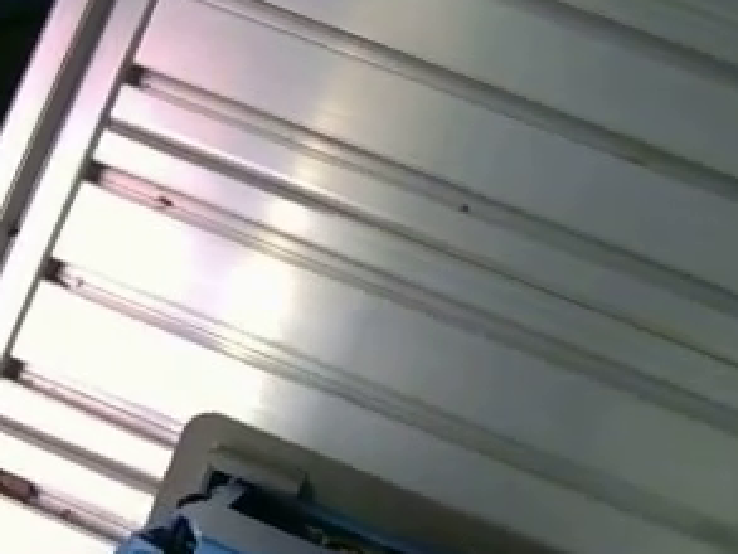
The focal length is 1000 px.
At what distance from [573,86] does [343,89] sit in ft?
0.280

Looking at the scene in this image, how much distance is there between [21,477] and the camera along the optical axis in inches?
14.28

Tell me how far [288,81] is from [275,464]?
0.143 metres

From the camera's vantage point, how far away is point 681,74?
1.253 ft

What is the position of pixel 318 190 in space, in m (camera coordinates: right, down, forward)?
(-0.019, -0.032, 0.375)

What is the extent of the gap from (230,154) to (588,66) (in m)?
0.137

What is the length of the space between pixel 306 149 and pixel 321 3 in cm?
5.6

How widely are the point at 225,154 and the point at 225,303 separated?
5.6 cm

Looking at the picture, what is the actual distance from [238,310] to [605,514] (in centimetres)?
15.2

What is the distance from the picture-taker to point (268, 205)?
37.4cm

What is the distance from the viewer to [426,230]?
0.374 meters

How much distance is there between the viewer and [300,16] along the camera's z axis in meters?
0.383

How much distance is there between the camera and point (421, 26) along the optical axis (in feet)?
1.257

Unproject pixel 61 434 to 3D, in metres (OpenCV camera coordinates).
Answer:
(-0.114, 0.058, 0.362)

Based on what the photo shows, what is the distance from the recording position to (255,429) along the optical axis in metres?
0.359

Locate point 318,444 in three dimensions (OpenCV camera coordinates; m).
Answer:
(-0.019, 0.061, 0.362)

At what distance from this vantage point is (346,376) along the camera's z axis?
0.367 metres

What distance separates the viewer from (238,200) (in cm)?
37.4
